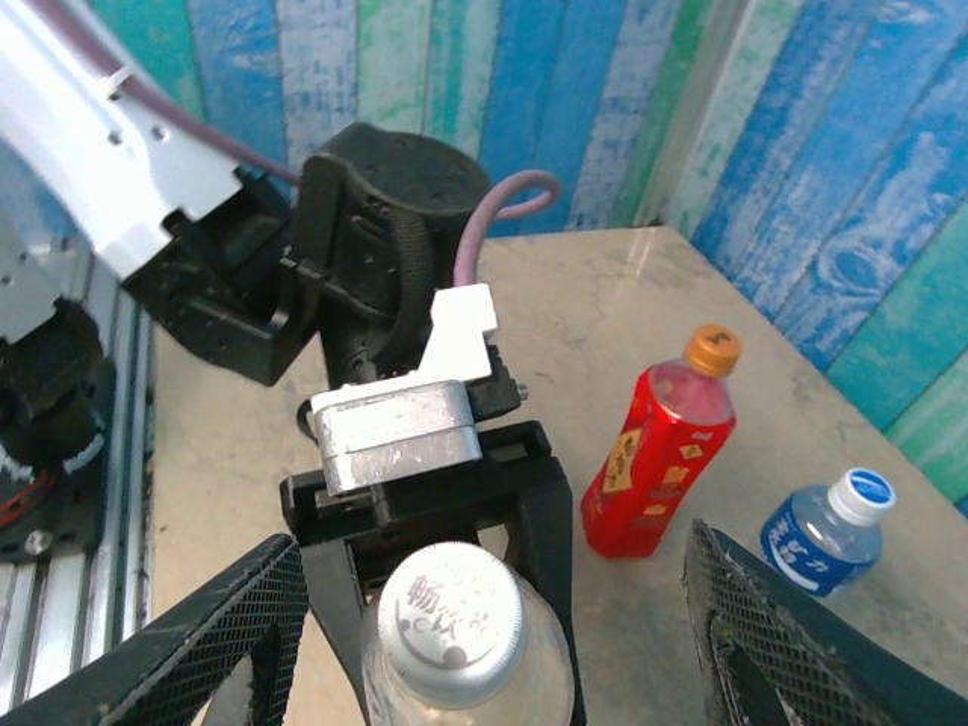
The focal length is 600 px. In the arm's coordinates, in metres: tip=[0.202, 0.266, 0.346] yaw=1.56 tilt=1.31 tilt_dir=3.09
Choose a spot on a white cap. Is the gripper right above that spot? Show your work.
White cap: at (451, 601)
Going straight down, the gripper lands at: (470, 634)
Error right in the picture ≈ -0.004 m
Error up in the picture ≈ 0.006 m
Picture right, in the arm's axes = (cos(yaw), sin(yaw)) = (cos(1.56), sin(1.56)) = (0.011, 1.000)
Picture up, in the arm's axes = (-sin(yaw), cos(yaw)) = (-1.000, 0.011)
Move = error right × picture right + error up × picture up = -0.004 × (0.011, 1.000) + 0.006 × (-1.000, 0.011) = (-0.006, -0.004) m
Target = tip + move = (0.202, 0.266) + (-0.006, -0.004) = (0.196, 0.262) m
Distance to move = √((-0.006)² + (-0.004)²) = 0.007 m
Lined up (within 0.02 m)? 0.007 < 0.02, so yes
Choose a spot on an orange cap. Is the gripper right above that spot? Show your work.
Orange cap: at (714, 351)
Going straight down, the gripper lands at: (470, 634)
Error right in the picture ≈ 0.151 m
Error up in the picture ≈ 0.212 m
Picture right, in the arm's axes = (cos(yaw), sin(yaw)) = (cos(1.56), sin(1.56)) = (0.011, 1.000)
Picture up, in the arm's axes = (-sin(yaw), cos(yaw)) = (-1.000, 0.011)
Move = error right × picture right + error up × picture up = 0.151 × (0.011, 1.000) + 0.212 × (-1.000, 0.011) = (-0.210, 0.153) m
Target = tip + move = (0.202, 0.266) + (-0.210, 0.153) = (-0.008, 0.419) m
Distance to move = √((-0.210)² + 0.153²) = 0.260 m
Lined up (within 0.02 m)? 0.260 ≥ 0.02, so no
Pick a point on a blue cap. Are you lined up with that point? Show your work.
Blue cap: at (867, 487)
Going straight down, the gripper lands at: (470, 634)
Error right in the picture ≈ 0.263 m
Error up in the picture ≈ 0.169 m
Picture right, in the arm's axes = (cos(yaw), sin(yaw)) = (cos(1.56), sin(1.56)) = (0.011, 1.000)
Picture up, in the arm's axes = (-sin(yaw), cos(yaw)) = (-1.000, 0.011)
Move = error right × picture right + error up × picture up = 0.263 × (0.011, 1.000) + 0.169 × (-1.000, 0.011) = (-0.166, 0.265) m
Target = tip + move = (0.202, 0.266) + (-0.166, 0.265) = (0.036, 0.531) m
Distance to move = √((-0.166)² + 0.265²) = 0.313 m
Lined up (within 0.02 m)? 0.313 ≥ 0.02, so no
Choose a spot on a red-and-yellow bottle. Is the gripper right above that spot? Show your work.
Red-and-yellow bottle: at (655, 456)
Going straight down, the gripper lands at: (470, 634)
Error right in the picture ≈ 0.142 m
Error up in the picture ≈ 0.199 m
Picture right, in the arm's axes = (cos(yaw), sin(yaw)) = (cos(1.56), sin(1.56)) = (0.011, 1.000)
Picture up, in the arm's axes = (-sin(yaw), cos(yaw)) = (-1.000, 0.011)
Move = error right × picture right + error up × picture up = 0.142 × (0.011, 1.000) + 0.199 × (-1.000, 0.011) = (-0.197, 0.144) m
Target = tip + move = (0.202, 0.266) + (-0.197, 0.144) = (0.005, 0.410) m
Distance to move = √((-0.197)² + 0.144²) = 0.244 m
Lined up (within 0.02 m)? 0.244 ≥ 0.02, so no
